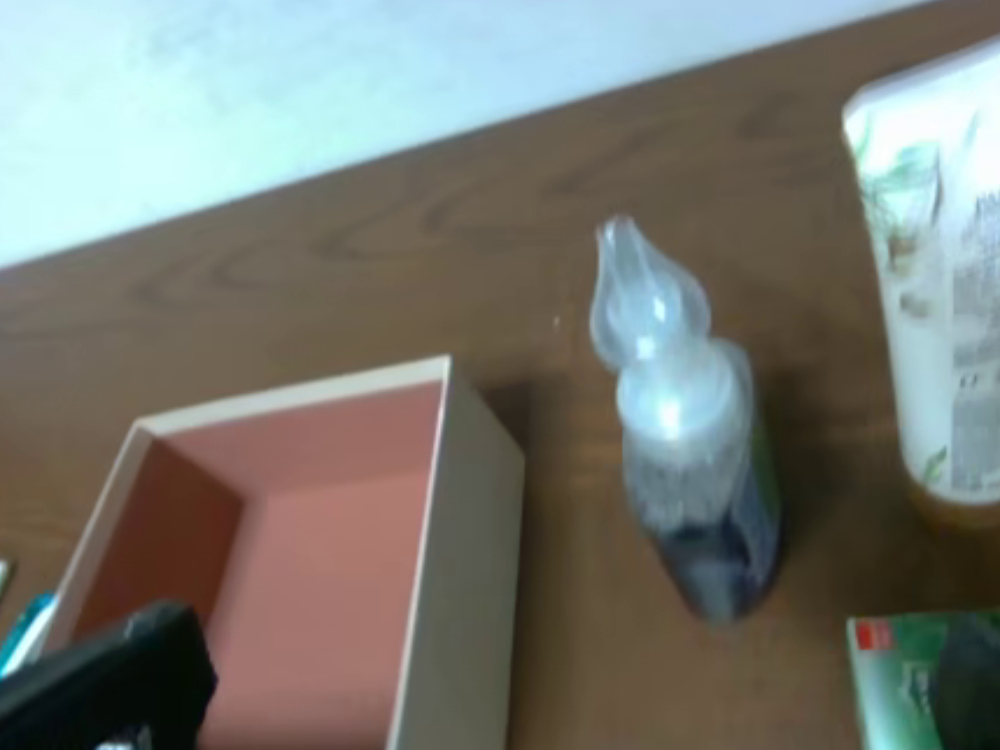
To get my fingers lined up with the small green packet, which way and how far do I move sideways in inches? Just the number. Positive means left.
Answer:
-4.8
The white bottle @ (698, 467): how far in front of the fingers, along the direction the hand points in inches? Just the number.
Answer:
5.7
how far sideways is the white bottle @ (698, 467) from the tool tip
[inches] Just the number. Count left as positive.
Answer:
-1.7
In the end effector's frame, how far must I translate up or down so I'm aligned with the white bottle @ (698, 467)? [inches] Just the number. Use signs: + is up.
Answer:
-2.1
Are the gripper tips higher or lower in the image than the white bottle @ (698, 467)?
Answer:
lower
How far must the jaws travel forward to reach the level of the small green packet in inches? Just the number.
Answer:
5.5
